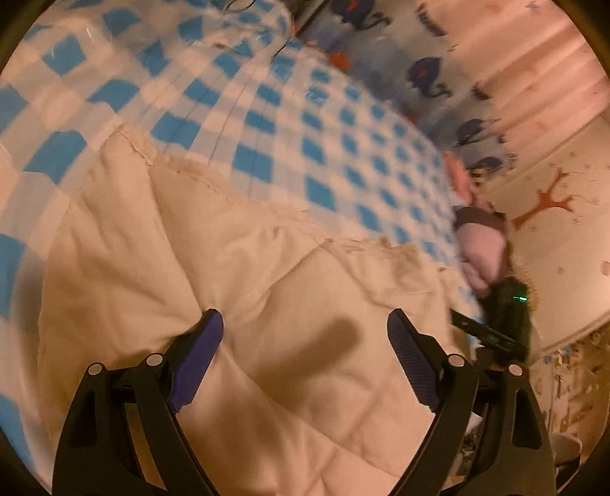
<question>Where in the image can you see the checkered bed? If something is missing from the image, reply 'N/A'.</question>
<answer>(267, 121)</answer>
